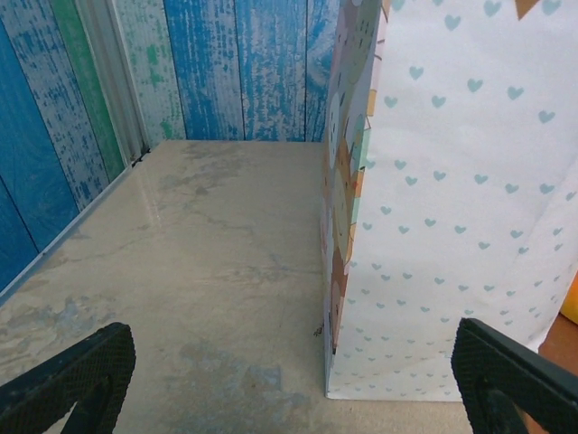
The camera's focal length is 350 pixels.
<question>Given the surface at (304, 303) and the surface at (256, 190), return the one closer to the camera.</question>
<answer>The surface at (304, 303)</answer>
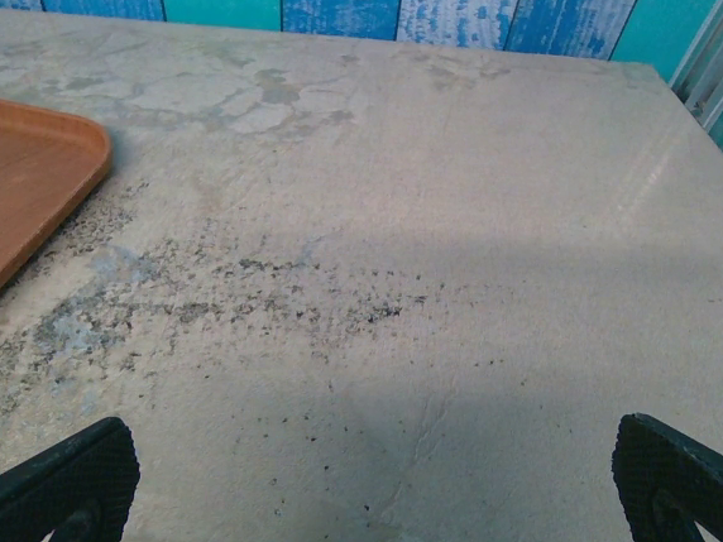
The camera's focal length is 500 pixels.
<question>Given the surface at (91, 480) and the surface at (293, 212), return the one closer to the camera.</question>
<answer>The surface at (91, 480)</answer>
